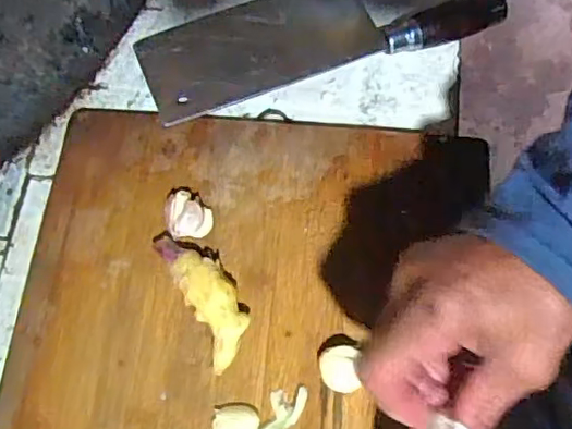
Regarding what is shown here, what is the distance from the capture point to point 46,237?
45.7cm

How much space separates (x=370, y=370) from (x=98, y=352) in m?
0.212

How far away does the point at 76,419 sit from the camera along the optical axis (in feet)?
1.326

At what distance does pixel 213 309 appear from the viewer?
411mm

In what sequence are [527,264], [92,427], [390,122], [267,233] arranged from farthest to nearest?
[390,122], [267,233], [92,427], [527,264]

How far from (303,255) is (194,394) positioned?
0.388ft

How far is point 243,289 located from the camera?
1.423 ft

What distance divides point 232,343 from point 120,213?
5.11 inches

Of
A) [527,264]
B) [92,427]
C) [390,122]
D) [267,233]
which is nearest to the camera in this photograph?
[527,264]

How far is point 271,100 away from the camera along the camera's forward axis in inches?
19.87

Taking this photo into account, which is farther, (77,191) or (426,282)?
(77,191)

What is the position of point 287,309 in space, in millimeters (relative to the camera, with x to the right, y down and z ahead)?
(1, 65, 430)

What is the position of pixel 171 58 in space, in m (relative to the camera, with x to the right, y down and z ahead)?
(-0.093, -0.127, 0.511)

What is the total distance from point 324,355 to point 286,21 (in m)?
0.282

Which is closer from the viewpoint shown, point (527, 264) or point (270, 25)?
point (527, 264)

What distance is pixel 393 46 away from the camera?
19.65 inches

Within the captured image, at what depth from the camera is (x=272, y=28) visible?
521 millimetres

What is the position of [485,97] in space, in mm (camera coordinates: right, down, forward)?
(446, -262, 1392)

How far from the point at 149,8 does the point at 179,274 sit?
25.6 cm

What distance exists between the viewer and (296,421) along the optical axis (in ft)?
1.326

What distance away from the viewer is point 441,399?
31.9cm

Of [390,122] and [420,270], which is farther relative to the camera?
[390,122]

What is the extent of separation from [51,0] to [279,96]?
0.190 metres
